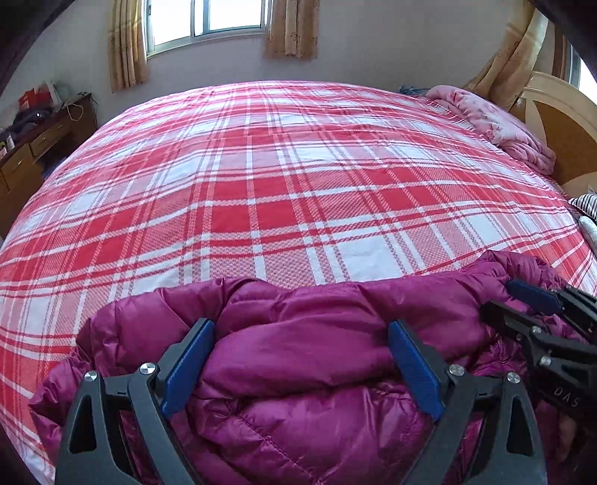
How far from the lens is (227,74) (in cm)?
119.1

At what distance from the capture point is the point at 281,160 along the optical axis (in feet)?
0.827

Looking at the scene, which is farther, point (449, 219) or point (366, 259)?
point (449, 219)

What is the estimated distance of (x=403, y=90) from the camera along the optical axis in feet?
3.610

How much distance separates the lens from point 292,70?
4.053 ft

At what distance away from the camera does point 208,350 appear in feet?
0.330

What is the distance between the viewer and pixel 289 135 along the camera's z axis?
305 mm

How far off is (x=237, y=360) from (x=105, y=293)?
13.6 cm

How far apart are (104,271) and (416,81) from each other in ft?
6.985

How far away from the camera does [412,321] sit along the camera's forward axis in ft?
0.363

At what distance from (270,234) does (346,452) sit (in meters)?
0.153

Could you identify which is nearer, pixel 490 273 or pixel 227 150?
pixel 490 273

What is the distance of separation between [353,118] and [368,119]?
0.034m

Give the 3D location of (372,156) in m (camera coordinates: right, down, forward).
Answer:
(0.097, -0.132, 0.275)

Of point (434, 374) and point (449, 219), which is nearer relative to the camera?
point (434, 374)

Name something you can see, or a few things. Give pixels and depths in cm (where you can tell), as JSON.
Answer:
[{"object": "headboard", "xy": [560, 123]}, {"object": "bed", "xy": [261, 168], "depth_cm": 24.0}, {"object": "pink quilt", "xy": [496, 123]}]

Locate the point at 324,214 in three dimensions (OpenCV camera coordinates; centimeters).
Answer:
(2.1, -3.6, 19.5)

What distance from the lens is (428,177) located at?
0.253 meters
